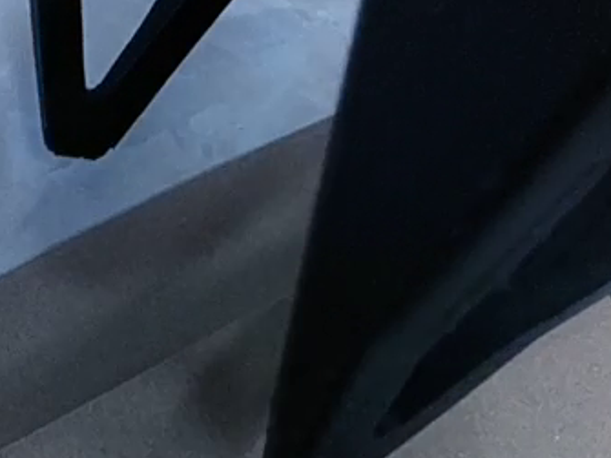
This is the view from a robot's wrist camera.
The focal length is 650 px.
depth order the surface at (196, 176) vs the surface at (502, 444) - farther = surface at (196, 176)
camera-nearest of the surface at (144, 0) and the surface at (166, 276) = surface at (166, 276)
the surface at (6, 227) distance from lens (m) = 0.164
